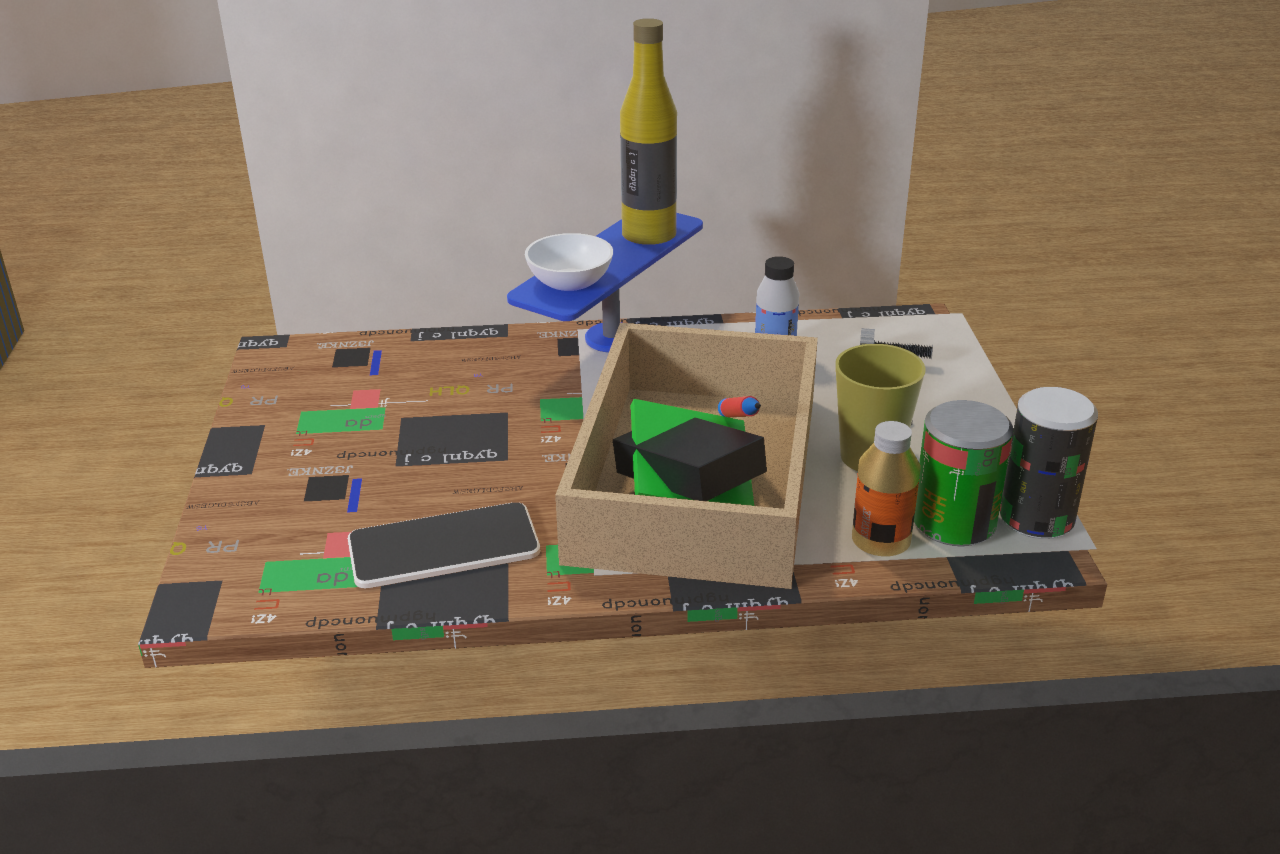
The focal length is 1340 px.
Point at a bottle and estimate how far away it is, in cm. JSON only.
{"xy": [777, 299], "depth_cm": 138.8}
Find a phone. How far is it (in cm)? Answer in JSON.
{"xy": [442, 544], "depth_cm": 117.0}
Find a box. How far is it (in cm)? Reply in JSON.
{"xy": [696, 458], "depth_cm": 115.5}
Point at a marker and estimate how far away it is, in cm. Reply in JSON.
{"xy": [739, 407], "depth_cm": 120.0}
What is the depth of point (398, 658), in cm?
199.4
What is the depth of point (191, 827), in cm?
75.7
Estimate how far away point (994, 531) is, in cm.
118.1
